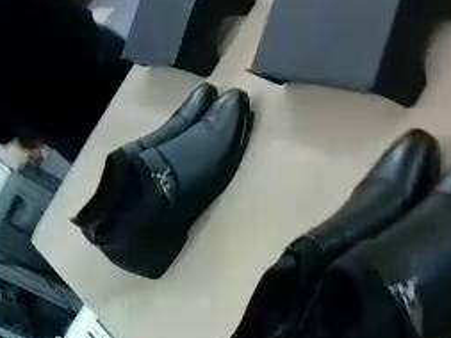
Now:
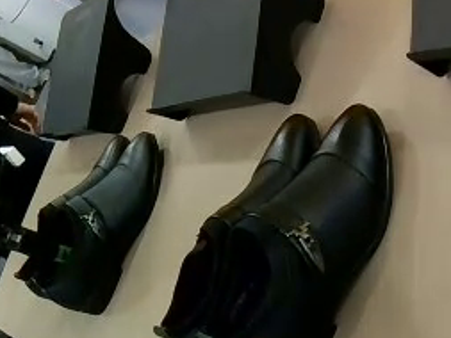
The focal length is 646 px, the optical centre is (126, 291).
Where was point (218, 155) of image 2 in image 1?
[315, 139]
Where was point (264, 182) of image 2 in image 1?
[370, 203]
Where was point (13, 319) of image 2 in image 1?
[61, 254]
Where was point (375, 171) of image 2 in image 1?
out of view
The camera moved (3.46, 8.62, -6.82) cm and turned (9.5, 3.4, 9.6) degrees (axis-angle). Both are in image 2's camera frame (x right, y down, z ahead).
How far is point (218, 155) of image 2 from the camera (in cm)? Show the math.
Match in image 1: (315, 139)
Lens distortion: too large to triangulate
Depth by eye ≈ 77.8 cm
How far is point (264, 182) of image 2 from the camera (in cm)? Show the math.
Match in image 1: (370, 203)
Lens distortion: too large to triangulate
Depth by eye ≈ 59.3 cm
